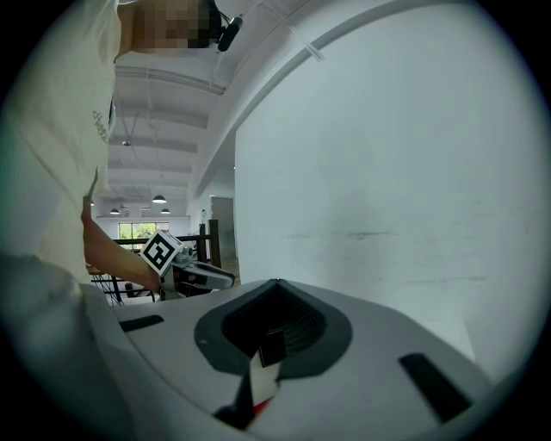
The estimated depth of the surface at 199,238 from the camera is 6.0 feet.
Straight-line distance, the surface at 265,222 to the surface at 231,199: 13.3 feet.
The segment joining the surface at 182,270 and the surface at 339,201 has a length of 1.6 feet.
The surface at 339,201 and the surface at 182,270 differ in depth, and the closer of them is the surface at 182,270.
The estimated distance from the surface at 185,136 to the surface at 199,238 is 9.7 feet.
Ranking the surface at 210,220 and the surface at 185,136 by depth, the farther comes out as the surface at 185,136.
